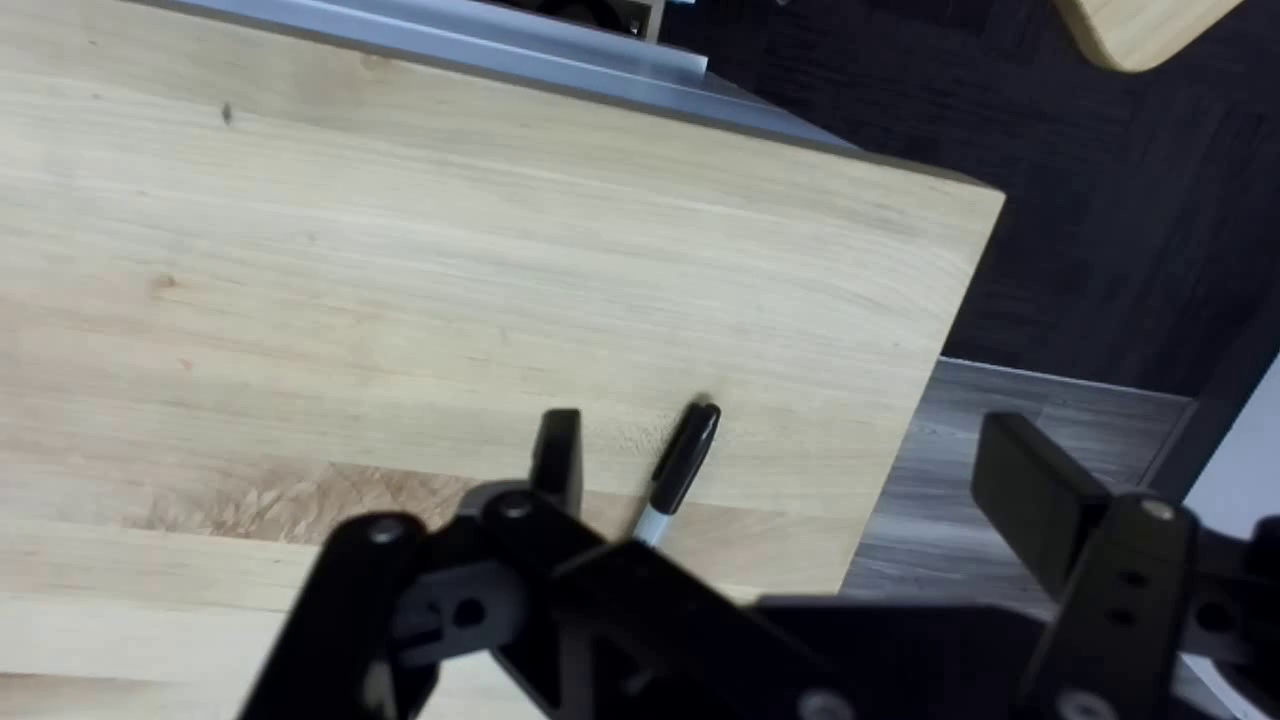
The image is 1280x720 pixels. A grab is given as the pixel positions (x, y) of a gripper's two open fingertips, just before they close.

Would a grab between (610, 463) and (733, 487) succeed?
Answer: Yes

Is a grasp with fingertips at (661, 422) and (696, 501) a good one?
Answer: No

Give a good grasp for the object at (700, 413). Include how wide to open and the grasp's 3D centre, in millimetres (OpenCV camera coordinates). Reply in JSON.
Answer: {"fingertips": [[639, 455], [717, 474]], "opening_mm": 35, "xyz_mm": [14, 43, 304]}

